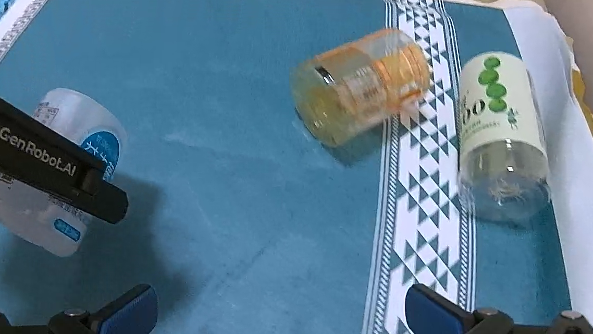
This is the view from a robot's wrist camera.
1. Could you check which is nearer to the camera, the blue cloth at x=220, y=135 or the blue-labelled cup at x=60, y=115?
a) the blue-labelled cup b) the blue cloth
a
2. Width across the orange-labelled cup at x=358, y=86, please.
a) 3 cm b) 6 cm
b
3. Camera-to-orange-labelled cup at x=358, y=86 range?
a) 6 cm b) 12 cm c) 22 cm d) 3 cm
c
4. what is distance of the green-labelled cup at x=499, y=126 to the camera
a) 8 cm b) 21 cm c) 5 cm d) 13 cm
b
